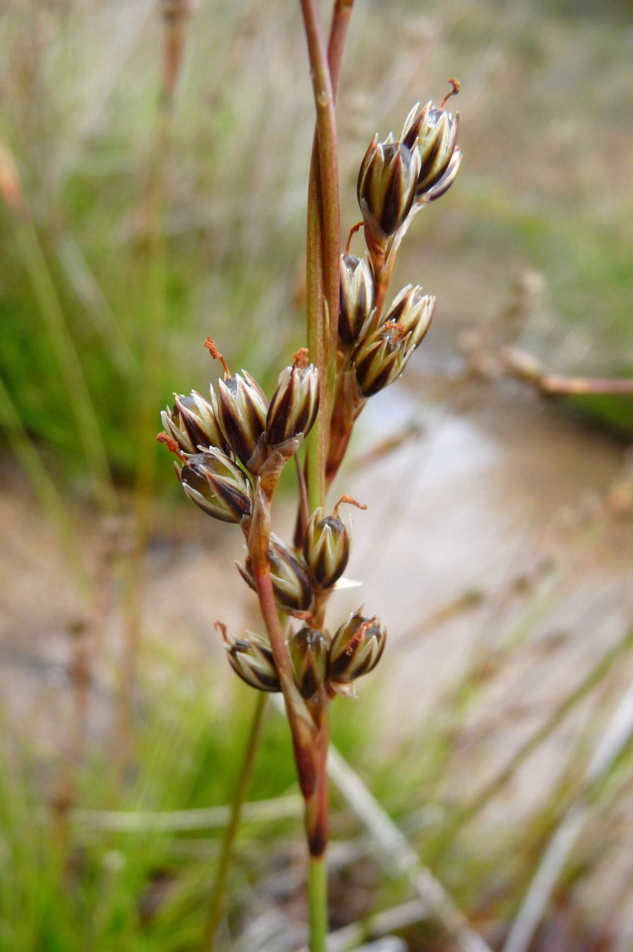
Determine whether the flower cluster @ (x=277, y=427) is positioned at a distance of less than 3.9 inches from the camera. Yes.
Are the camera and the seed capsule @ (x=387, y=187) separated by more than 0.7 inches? Yes.
